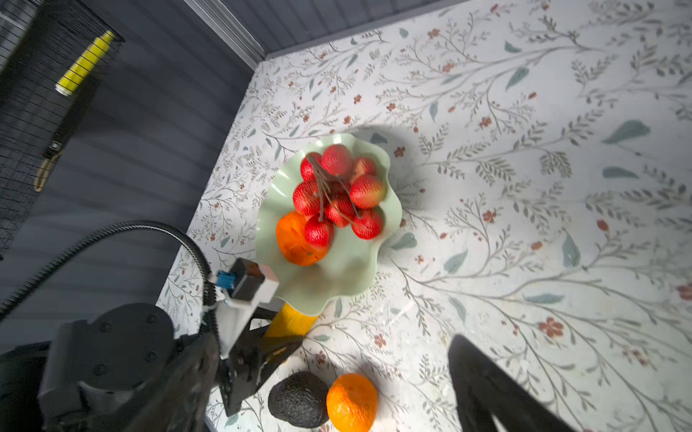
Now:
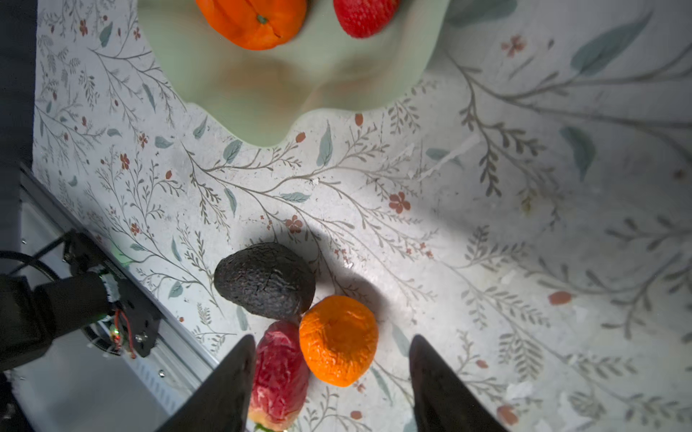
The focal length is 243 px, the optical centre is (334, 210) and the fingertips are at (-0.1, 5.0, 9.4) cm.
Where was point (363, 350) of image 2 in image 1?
out of view
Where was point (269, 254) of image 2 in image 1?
[303, 379]
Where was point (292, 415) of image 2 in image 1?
out of view
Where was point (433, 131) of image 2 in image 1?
[391, 298]
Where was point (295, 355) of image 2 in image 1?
out of view
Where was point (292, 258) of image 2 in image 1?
[317, 381]
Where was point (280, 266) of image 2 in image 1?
[310, 386]
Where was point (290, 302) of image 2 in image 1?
[315, 412]
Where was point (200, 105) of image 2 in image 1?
[280, 296]
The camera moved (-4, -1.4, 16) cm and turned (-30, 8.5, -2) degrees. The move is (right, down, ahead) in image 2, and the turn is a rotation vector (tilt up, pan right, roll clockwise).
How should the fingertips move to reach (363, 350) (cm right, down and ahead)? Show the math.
In image 1: out of view, so can't triangulate
Estimated depth ≈ 14.9 cm
Right of the camera ≈ 1.8 cm
Down from the camera ≈ 8.0 cm
From the fingertips = (right, down, depth) - fingertips = (1.8, 8.0, 14.9) - (-0.1, 5.0, 9.4) = (1.9, 3.0, 5.5) cm
If I closed now, would that point be between the fingertips? no
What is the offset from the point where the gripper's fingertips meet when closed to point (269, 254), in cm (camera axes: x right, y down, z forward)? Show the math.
In image 1: (303, 379)
Lens distortion: small, but non-square pixels can throw off triangulation
Estimated depth ≈ 17.7 cm
Right of the camera ≈ -4.7 cm
Down from the camera ≈ 3.0 cm
From the fingertips = (right, down, depth) - fingertips = (-4.7, 3.0, 17.7) - (-0.1, 5.0, 9.4) = (-4.6, -2.0, 8.3) cm
If I closed now, would that point be between the fingertips? no
